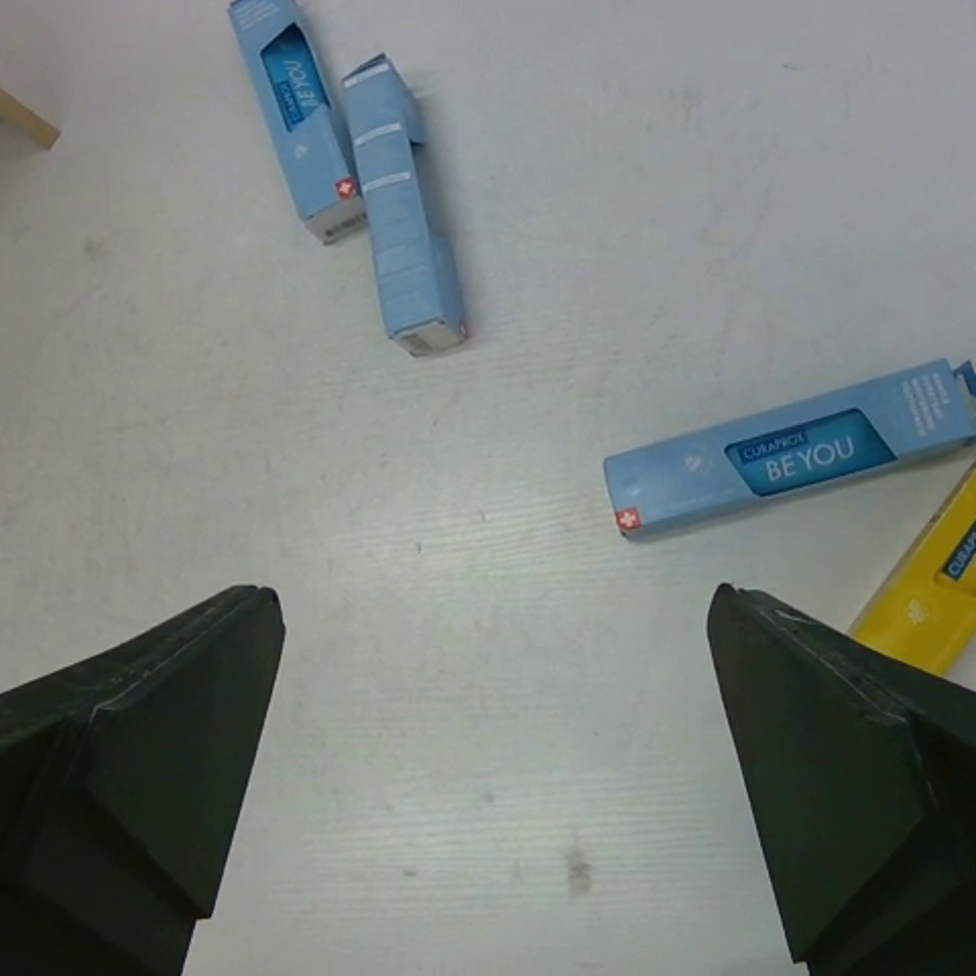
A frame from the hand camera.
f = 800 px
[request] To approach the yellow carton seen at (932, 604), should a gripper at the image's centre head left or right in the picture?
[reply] right
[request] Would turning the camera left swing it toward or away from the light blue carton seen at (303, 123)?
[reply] toward
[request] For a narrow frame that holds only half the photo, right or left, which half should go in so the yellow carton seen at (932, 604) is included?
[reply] right
